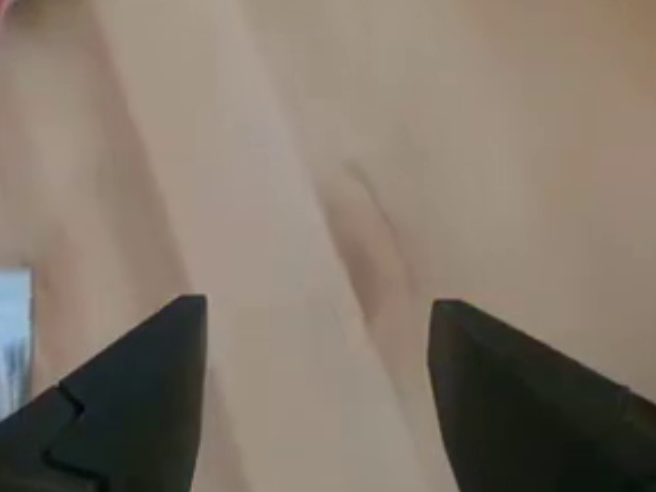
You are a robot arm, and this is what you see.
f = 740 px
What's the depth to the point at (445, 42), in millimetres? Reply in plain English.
From the viewpoint of this photo, the point at (445, 42) is 181 mm away.
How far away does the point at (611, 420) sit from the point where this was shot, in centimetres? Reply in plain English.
Along the camera's viewing axis, the point at (611, 420) is 7.3 cm out.
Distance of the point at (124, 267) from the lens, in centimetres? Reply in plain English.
The distance between the lens and the point at (124, 267) is 20.4 cm.
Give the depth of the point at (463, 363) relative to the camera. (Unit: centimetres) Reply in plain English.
The distance from the camera to the point at (463, 363) is 9.6 cm.
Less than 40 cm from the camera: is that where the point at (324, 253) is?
yes
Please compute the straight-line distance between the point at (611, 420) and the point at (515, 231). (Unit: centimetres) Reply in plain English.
A string stretched from the point at (611, 420) to the point at (515, 231) would measure 10.8 cm.
